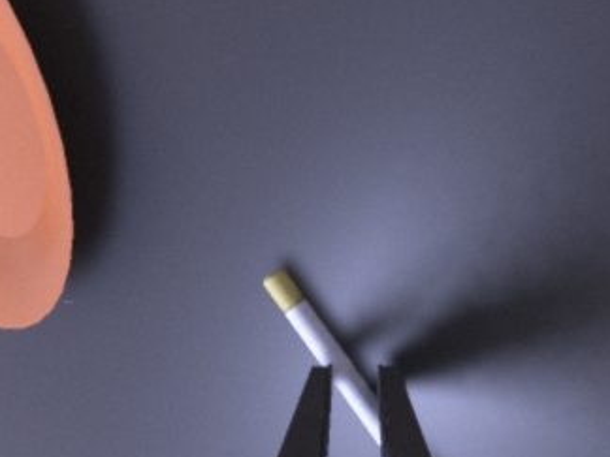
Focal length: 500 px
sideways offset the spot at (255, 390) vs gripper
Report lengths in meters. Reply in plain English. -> Measured left/right from the fingertips, the spot at (255, 390) sits 0.042 m to the left.
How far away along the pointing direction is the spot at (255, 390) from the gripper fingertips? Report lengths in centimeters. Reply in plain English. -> Counting only the direction the gripper points, the spot at (255, 390) is ahead of the jaw tips by 2.6 cm.
